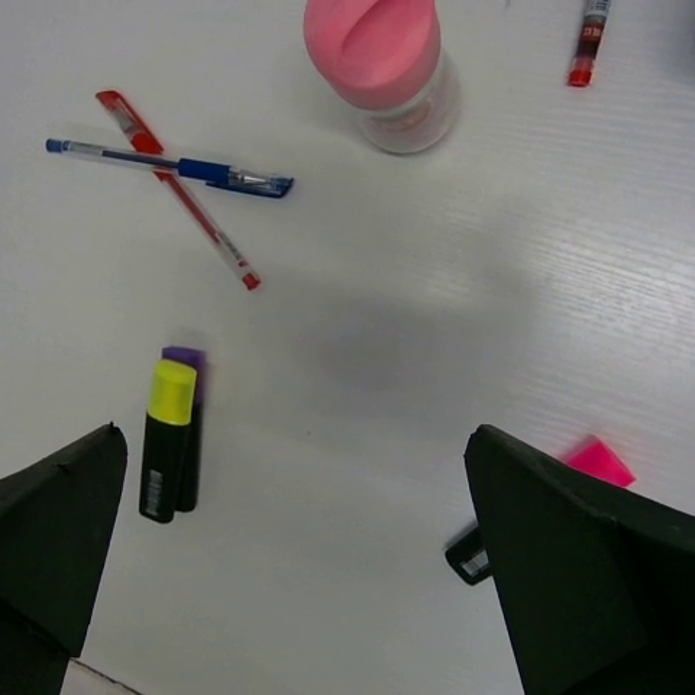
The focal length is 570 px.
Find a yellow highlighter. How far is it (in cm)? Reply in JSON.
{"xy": [168, 426], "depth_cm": 32.9}
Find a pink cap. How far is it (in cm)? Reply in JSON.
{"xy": [374, 49], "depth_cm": 17.3}
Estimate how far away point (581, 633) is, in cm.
9.0
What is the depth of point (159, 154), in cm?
33.3
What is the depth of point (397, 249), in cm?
30.4
